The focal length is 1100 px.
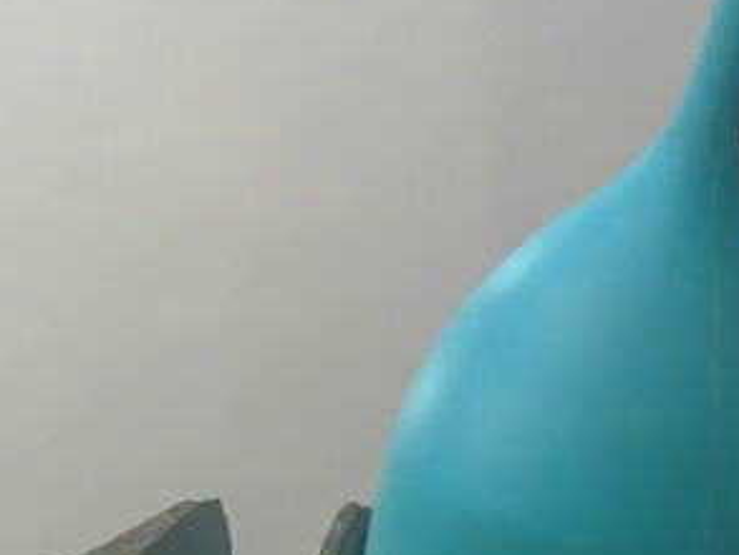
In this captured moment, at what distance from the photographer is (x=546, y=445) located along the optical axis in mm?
138

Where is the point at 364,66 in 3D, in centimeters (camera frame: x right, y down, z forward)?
(0.0, -13.6, 73.7)

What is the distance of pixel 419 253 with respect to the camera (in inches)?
29.30

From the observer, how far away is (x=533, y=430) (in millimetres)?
139

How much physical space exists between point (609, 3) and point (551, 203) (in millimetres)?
135

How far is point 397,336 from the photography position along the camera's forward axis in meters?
0.750

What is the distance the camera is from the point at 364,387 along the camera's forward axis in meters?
0.755

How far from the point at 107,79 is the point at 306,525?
1.061ft

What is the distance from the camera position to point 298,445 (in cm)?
76.3

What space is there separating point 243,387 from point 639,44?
35.1 cm

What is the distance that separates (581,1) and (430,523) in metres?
0.625

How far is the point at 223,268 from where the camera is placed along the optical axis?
757 mm

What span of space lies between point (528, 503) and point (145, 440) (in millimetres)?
661

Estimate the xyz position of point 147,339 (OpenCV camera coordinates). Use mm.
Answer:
(-145, 43, 766)

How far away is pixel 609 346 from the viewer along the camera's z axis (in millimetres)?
137

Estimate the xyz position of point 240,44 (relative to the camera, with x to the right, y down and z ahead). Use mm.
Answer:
(-78, -149, 744)

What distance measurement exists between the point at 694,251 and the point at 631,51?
613 millimetres

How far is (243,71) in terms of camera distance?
745 mm
